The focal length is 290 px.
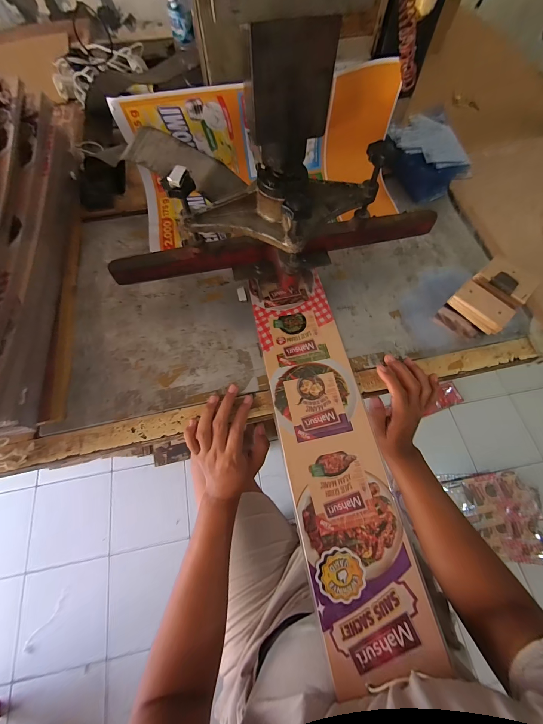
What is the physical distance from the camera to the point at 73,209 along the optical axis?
539mm

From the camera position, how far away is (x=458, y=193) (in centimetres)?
57.9

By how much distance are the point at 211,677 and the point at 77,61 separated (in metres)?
1.173

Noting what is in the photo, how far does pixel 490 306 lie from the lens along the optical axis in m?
0.417

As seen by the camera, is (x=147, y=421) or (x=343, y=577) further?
(x=147, y=421)

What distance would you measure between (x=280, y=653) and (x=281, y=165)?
0.596 meters

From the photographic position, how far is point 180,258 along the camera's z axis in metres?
0.406

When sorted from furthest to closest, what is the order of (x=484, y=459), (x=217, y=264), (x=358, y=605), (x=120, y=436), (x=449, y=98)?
1. (x=484, y=459)
2. (x=449, y=98)
3. (x=217, y=264)
4. (x=120, y=436)
5. (x=358, y=605)

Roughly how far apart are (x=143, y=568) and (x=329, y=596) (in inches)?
46.35

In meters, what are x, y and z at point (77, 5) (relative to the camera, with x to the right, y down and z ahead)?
(-0.727, -1.336, 1.078)

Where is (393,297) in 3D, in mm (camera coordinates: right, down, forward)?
(204, -107, 480)

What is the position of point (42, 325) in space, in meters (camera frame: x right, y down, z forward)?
(-0.338, -0.055, 0.426)

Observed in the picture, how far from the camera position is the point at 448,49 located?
80.9cm

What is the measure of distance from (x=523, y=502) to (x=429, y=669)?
1.204 metres

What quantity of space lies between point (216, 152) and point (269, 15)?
39.5cm

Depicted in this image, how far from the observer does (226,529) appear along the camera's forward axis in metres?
0.428

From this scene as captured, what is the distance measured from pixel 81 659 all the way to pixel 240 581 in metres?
1.016

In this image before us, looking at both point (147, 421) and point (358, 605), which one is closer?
point (358, 605)

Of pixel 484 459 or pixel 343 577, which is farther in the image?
pixel 484 459

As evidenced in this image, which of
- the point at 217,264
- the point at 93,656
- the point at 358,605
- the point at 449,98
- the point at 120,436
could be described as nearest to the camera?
the point at 358,605

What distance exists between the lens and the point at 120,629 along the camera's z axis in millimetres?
1052

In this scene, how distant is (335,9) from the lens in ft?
0.676

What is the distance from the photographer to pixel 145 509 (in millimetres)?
1250
